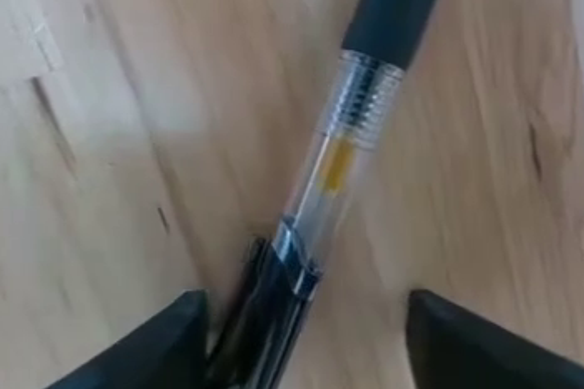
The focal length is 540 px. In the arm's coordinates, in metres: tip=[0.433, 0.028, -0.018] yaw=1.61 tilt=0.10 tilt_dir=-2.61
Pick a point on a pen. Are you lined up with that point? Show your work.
Pen: at (285, 265)
Spot straight below the gripper: (304, 315)
Gap right in the image ≈ -0.004 m
Gap up in the image ≈ 0.018 m
Image right, in the arm's axes = (cos(yaw), sin(yaw)) = (cos(1.61), sin(1.61)) = (-0.039, 0.999)
Image up, in the arm's axes = (-sin(yaw), cos(yaw)) = (-0.999, -0.039)
Move = gap right × image right + gap up × image up = -0.004 × (-0.039, 0.999) + 0.018 × (-0.999, -0.039) = (-0.018, -0.005) m
New position = tip + move = (0.433, 0.028) + (-0.018, -0.005) = (0.415, 0.023) m
Length of the move = √((-0.018)² + (-0.005)²) = 0.019 m
Lined up (within 0.02 m)? 0.019 < 0.02, so yes
